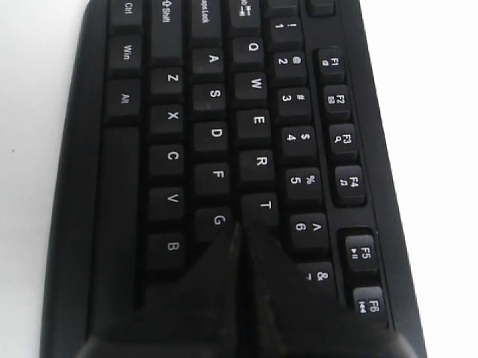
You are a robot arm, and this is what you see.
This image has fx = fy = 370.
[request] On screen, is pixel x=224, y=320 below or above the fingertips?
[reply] Pixel x=224, y=320 appears below the fingertips in the picture.
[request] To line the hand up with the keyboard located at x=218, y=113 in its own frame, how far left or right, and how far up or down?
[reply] Go 0.010 metres to the left and 0.037 metres up.
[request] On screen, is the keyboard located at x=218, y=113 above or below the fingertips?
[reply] In the photo, the keyboard located at x=218, y=113 is above the fingertips.
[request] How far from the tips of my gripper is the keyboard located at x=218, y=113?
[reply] Around 0.073 metres to the keyboard located at x=218, y=113.
